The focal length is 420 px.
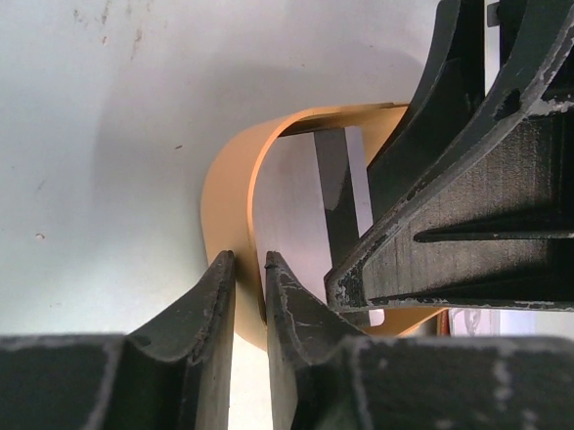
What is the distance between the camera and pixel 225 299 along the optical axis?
0.101 meters

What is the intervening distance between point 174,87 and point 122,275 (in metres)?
0.076

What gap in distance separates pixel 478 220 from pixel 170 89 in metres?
0.120

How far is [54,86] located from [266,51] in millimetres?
94

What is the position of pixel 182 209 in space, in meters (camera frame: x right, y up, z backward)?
(-0.043, 0.002, -0.167)

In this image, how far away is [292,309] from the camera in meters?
0.092

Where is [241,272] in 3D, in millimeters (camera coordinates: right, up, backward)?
(-16, -19, -142)

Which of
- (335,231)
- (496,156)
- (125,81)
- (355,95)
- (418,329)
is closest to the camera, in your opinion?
(496,156)

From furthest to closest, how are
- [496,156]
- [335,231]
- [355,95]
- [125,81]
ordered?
[355,95] > [335,231] > [125,81] > [496,156]

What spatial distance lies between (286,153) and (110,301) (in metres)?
0.091

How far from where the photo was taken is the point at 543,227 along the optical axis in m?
0.131

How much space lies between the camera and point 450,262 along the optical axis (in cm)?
13.8

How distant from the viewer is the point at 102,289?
149 millimetres

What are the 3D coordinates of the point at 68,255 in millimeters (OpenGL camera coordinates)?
(-76, -14, -141)

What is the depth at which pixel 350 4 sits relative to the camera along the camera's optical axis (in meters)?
0.222

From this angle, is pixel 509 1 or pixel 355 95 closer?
pixel 509 1

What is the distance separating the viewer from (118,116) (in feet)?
0.491

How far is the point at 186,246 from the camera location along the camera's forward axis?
0.169 m

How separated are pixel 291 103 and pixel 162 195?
0.079 metres

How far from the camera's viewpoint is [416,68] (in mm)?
261

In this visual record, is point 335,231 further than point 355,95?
No

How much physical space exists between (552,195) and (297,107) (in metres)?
0.112

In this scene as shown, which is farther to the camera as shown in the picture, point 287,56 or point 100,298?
point 287,56
